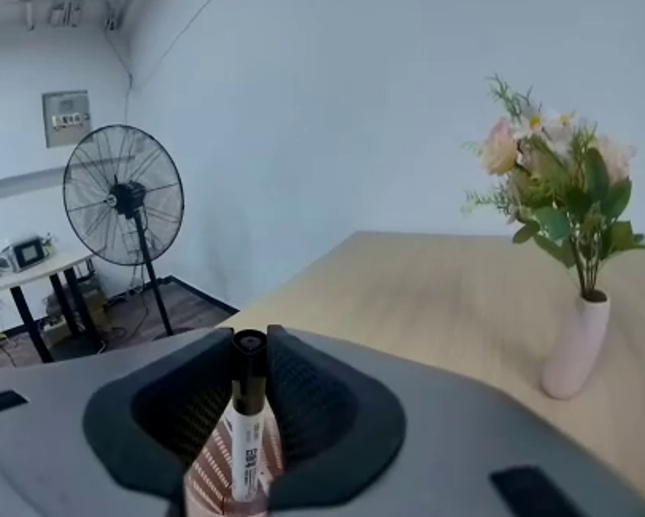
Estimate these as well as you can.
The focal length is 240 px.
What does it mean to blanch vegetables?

Boil them briefly, then cool them in ice water.

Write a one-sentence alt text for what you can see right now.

A gripper holds a marker upright near a wooden table with a vase of flowers, while a large fan stands in the background.

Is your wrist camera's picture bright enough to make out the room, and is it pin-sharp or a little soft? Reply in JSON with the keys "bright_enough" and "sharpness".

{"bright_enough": true, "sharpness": "a little soft"}

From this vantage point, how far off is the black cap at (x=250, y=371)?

4.2 inches

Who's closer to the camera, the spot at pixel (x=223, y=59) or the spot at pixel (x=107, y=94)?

the spot at pixel (x=223, y=59)

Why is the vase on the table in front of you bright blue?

It isn't blue; it's pale pink.

